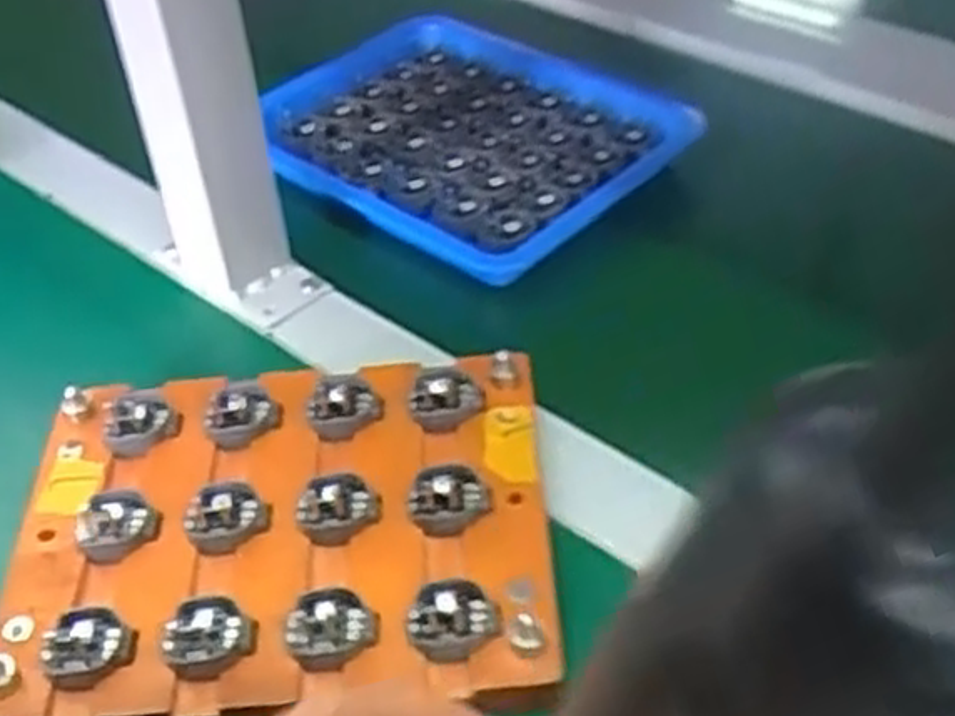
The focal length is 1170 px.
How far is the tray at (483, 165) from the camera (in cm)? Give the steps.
Endpoints: (261, 100), (705, 127)
Real size ≈ 23.8 cm
Apparent size = sqrt((705 - 261)^2 + (127 - 100)^2) = 445 px
Depth = focal length * real size / apparent size = 1170 * 23.8 / 445 = 62.6 cm
